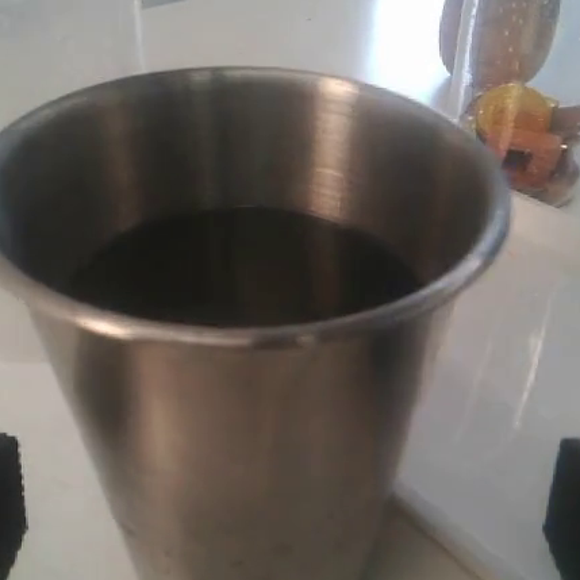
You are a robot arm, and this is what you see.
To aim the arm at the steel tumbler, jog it 0.01 m left and 0.04 m up.
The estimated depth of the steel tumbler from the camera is 0.08 m.
